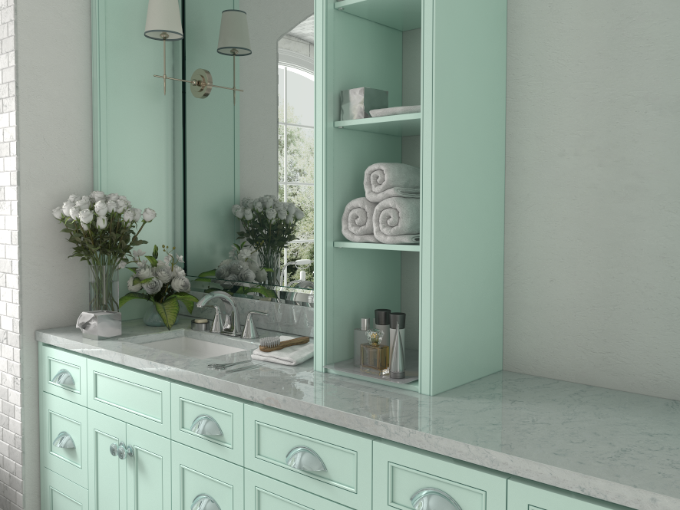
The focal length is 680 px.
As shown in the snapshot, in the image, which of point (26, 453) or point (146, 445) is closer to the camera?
point (146, 445)

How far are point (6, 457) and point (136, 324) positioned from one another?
85cm

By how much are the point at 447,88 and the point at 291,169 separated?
3.74 ft

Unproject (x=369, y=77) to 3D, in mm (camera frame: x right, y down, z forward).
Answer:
(108, -652, 2470)

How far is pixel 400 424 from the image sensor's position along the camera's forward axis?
1802 mm

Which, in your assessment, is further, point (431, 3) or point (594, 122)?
point (594, 122)

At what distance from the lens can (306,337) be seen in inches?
107

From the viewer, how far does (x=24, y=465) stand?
125 inches

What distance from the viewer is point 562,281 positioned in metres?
2.23

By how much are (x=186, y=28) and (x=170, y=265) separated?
1238 millimetres

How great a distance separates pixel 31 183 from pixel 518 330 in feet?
7.37

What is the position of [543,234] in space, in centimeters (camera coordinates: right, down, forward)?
(68, -7, 226)

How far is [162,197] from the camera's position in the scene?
3.58 meters

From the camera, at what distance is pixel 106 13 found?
3.29 m

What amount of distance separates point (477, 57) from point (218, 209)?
1.67 meters

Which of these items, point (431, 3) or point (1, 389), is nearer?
point (431, 3)

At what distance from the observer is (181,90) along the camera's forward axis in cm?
354

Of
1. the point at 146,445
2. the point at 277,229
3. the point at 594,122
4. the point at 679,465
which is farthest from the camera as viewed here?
the point at 277,229

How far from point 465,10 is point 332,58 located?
48 cm

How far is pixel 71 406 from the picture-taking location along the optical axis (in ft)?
9.81

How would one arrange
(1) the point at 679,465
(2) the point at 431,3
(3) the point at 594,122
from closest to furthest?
(1) the point at 679,465
(2) the point at 431,3
(3) the point at 594,122

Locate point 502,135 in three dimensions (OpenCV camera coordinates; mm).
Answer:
(560, -413, 2318)

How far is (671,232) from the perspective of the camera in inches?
78.4
